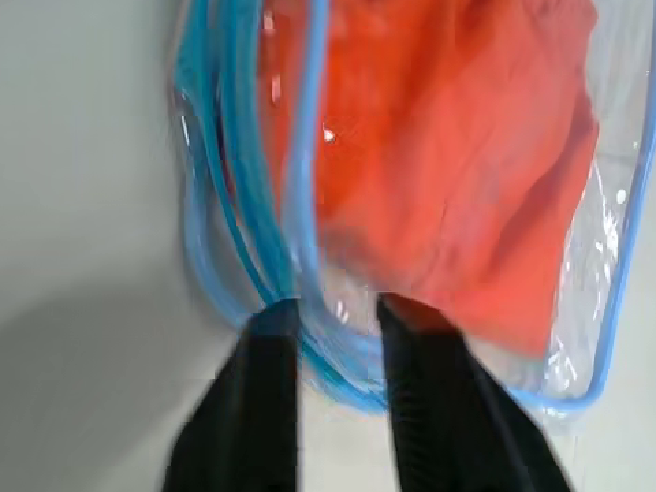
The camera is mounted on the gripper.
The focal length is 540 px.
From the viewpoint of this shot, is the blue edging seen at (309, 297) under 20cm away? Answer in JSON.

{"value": true}

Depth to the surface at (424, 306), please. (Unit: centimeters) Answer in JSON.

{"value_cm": 9.1}

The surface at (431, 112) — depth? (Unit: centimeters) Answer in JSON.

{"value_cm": 14.5}

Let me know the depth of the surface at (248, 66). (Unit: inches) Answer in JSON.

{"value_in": 3.7}

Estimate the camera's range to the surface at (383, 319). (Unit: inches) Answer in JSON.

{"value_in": 3.6}

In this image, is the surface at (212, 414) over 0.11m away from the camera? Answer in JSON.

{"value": false}

